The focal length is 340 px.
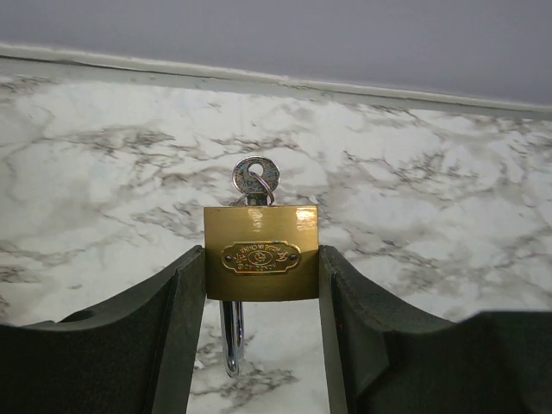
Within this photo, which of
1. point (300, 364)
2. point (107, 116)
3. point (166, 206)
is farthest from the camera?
point (107, 116)

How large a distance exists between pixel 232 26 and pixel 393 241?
0.309 metres

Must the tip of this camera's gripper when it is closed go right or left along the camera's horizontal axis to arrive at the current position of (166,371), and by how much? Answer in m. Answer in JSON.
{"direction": "left", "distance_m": 0.024}

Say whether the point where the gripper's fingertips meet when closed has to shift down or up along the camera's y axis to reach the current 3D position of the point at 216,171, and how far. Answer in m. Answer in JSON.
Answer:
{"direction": "up", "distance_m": 0.063}

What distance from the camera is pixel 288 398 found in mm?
300

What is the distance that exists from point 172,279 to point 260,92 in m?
0.371

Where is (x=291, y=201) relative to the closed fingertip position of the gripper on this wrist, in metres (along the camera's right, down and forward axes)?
(0.021, -0.030, 0.229)

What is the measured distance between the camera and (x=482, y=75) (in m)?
0.501

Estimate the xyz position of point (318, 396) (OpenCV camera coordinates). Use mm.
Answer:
(36, 169, 307)

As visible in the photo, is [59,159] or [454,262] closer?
[59,159]

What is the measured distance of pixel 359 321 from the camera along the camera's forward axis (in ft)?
0.255

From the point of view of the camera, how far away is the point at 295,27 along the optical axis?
1.297 feet

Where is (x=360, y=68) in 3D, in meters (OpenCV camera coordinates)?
(0.113, -0.198, 0.467)

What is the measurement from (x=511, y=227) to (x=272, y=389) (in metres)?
0.368

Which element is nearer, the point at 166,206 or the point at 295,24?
the point at 166,206

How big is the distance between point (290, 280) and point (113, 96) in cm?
34.4

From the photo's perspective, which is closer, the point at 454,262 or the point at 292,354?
the point at 292,354

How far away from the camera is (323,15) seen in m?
0.385

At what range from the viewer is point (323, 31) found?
405 millimetres

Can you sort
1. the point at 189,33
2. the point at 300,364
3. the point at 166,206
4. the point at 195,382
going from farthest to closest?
the point at 189,33, the point at 166,206, the point at 300,364, the point at 195,382

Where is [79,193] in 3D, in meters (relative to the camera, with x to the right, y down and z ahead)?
(-0.194, -0.017, 0.326)

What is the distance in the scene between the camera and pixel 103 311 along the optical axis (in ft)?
0.254

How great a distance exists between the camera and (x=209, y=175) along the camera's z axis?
0.366 meters

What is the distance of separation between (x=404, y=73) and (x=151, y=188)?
38.2 cm

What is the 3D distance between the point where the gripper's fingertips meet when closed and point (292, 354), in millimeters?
204

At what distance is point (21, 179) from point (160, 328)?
0.320m

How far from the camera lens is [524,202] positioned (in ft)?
1.521
